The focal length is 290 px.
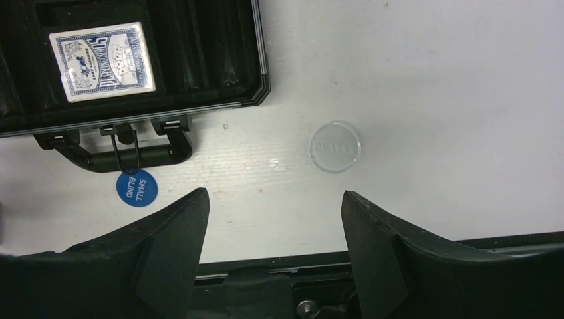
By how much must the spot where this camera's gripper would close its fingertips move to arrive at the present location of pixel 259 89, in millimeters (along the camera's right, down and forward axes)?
(-16, -84, 122)

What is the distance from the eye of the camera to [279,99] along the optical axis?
1.053ft

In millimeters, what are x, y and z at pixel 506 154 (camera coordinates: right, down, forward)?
(265, -5, 333)

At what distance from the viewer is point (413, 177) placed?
0.344m

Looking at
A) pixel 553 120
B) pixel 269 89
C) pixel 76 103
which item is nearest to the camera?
pixel 269 89

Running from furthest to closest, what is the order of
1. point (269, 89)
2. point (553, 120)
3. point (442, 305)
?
point (553, 120) → point (269, 89) → point (442, 305)

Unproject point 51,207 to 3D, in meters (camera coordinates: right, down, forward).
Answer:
(-0.289, 0.061, 0.361)

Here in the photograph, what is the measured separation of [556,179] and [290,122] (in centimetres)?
32.5

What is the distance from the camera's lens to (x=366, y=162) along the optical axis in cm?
33.9

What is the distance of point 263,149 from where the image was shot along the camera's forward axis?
1.105 ft

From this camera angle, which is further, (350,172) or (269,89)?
(350,172)

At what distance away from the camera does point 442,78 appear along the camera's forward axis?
31.2 centimetres

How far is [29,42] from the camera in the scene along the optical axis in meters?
0.284

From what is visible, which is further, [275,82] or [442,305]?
[275,82]

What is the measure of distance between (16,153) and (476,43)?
53.8 centimetres

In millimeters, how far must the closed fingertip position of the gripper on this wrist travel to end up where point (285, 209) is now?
213

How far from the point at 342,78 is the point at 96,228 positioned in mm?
357

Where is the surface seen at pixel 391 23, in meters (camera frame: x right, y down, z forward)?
(0.116, -0.141, 0.298)

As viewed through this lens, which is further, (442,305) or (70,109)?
(70,109)

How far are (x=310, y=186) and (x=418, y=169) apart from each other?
0.423ft

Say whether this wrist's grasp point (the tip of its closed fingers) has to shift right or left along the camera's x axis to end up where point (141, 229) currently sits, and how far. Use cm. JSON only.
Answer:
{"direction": "left", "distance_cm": 4.0}

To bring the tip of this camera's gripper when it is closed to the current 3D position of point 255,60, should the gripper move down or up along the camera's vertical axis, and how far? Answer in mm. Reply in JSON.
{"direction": "up", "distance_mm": 111}

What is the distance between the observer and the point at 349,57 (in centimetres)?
30.8

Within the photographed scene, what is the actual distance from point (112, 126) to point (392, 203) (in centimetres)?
32.3

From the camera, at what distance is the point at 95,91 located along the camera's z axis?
0.293 m

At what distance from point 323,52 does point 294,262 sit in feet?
0.862

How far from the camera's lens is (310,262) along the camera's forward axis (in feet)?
1.247
